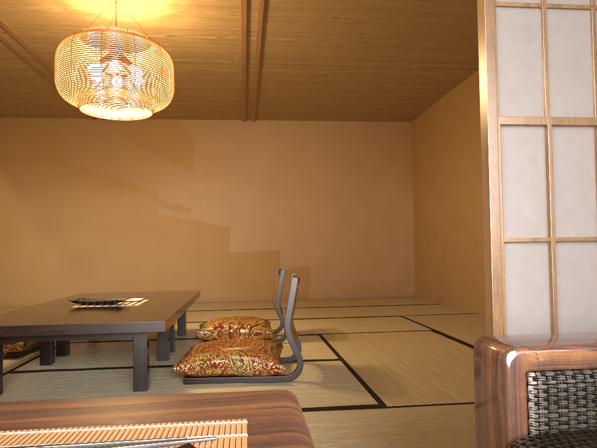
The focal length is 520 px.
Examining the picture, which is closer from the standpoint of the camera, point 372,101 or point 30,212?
point 372,101

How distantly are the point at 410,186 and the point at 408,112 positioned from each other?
41.7 inches

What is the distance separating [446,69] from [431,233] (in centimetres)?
217

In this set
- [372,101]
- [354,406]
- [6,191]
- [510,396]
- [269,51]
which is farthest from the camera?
[6,191]

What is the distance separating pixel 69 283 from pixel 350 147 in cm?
424

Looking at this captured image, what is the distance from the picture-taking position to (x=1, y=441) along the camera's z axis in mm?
517

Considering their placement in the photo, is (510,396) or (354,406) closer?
(510,396)

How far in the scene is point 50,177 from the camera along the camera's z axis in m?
6.86

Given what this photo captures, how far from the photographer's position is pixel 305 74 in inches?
211

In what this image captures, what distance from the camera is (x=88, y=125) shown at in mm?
6932

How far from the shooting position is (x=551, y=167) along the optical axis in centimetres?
128

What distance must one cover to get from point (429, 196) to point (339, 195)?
1.25m

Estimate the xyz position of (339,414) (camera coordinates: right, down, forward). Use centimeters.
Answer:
(17, 75, 216)

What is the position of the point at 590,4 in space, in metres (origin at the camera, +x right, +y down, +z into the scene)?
(0.75, -0.58, 1.32)

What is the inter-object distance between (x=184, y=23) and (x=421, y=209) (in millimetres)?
4127

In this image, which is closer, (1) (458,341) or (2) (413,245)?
(1) (458,341)

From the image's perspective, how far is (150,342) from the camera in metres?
3.97

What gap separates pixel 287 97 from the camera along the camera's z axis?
6.14 meters

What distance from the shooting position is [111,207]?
22.7 ft

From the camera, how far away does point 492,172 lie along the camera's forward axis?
1.26 metres

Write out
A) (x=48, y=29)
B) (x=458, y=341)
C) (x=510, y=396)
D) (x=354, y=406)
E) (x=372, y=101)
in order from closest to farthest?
1. (x=510, y=396)
2. (x=354, y=406)
3. (x=458, y=341)
4. (x=48, y=29)
5. (x=372, y=101)

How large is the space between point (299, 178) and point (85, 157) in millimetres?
2881

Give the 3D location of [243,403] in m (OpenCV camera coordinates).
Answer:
(-0.07, 0.21, 0.63)
